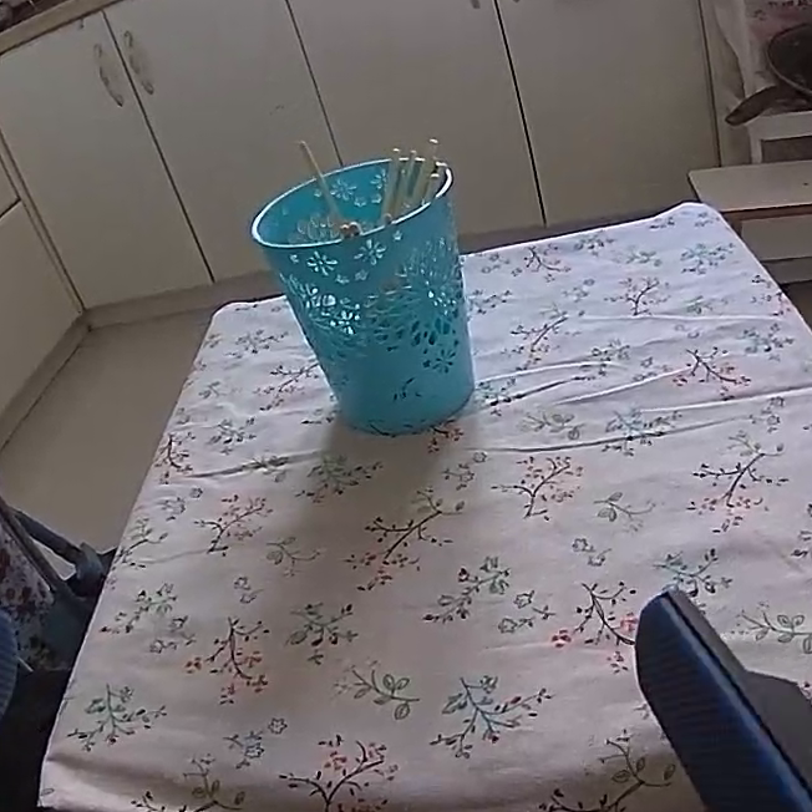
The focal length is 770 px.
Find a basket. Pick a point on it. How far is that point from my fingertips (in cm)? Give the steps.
Where the fingertips would meet: at (332, 605), depth ~ 12.9 cm
Basket: at (380, 304), depth ~ 47.1 cm
Ahead = object depth - fingertip depth = 47.1 - 12.9 = 34.2 cm
Right of the fingertips ~ 3.2 cm
Down from the fingertips ~ -9.2 cm
Distance = sqrt(ahead**2 + right**2 + down**2) = sqrt(34.2**2 + 3.2**2 + (-9.2)**2) = 35.6 cm
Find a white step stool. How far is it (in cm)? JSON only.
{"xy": [760, 191], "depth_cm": 99.2}
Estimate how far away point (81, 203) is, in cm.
167.5
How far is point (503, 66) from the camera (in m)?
1.297
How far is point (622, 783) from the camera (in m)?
0.289
